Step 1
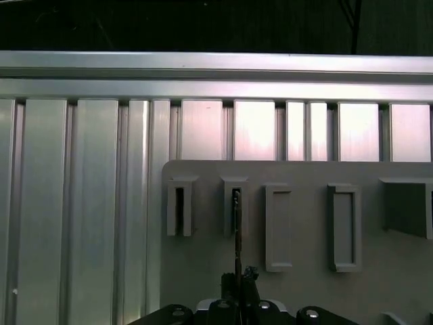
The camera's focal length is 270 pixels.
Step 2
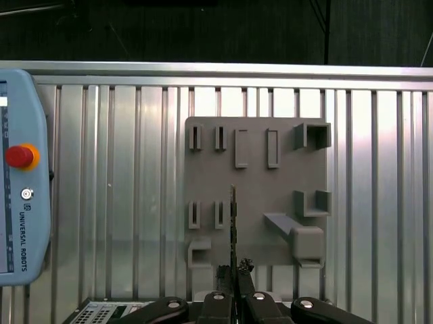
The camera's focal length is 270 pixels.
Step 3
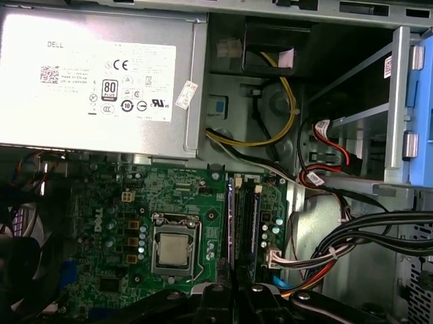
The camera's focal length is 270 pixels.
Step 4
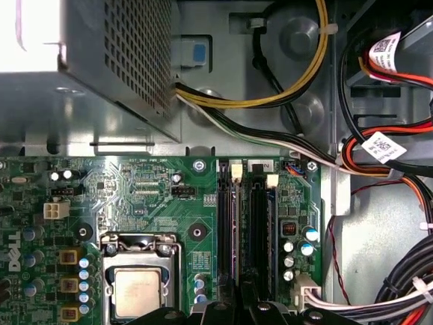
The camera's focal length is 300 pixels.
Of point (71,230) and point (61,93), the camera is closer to point (61,93).
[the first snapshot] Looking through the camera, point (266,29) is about 1017 millimetres away.
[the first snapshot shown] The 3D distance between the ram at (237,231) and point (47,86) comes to 175 millimetres.
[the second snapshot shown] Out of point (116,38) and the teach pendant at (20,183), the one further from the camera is point (116,38).
